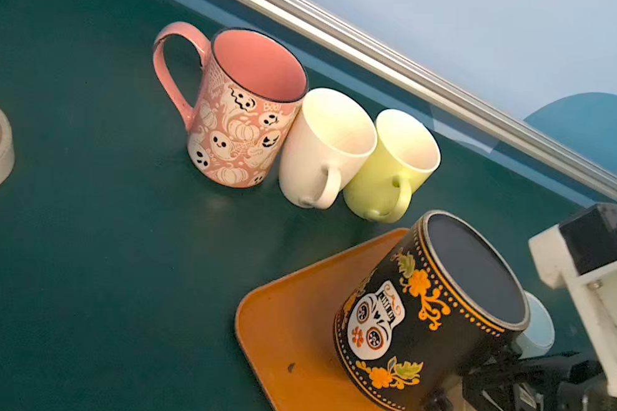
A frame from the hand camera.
Cutting away the image from the bottom up, is the black mug at (x=438, y=307) gone before the yellow mug at (x=400, y=143)? Answer: Yes.
Suppose both were swapped for identical balls at the same spots. Which ball would appear larger, the black mug at (x=438, y=307) or the yellow mug at (x=400, y=143)? Answer: The black mug.
If y counts upward from the bottom of the image, does max(y of the black mug at (x=438, y=307), y of the yellow mug at (x=400, y=143)) equal the y of the black mug at (x=438, y=307)? Answer: No.
